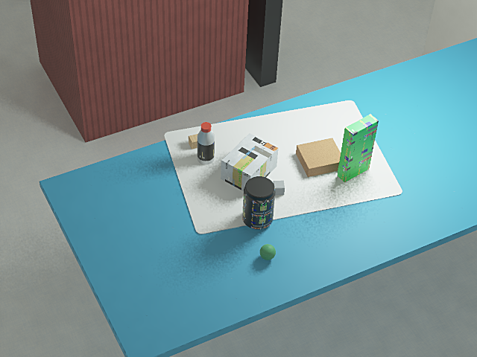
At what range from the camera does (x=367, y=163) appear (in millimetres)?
2721

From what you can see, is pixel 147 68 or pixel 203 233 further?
pixel 147 68

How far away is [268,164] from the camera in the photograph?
268.3 centimetres

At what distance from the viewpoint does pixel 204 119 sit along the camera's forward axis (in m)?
3.905

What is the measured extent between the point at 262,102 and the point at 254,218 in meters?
1.513

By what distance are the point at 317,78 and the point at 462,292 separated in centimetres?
121.8

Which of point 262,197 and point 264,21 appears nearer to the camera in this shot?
point 262,197

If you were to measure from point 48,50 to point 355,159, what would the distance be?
5.539ft

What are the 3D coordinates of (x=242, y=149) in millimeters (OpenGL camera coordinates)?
(12, 81, -2676)

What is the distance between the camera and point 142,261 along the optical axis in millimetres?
2495

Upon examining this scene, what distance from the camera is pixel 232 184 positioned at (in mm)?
2685

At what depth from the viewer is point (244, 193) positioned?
2514 mm

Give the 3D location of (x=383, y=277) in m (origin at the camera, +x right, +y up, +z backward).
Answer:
(0.517, -0.355, -3.377)

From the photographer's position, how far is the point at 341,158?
2.664 m

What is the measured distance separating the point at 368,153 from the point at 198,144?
48.4 cm

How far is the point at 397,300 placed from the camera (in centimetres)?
331.2

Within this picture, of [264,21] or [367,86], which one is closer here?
[367,86]
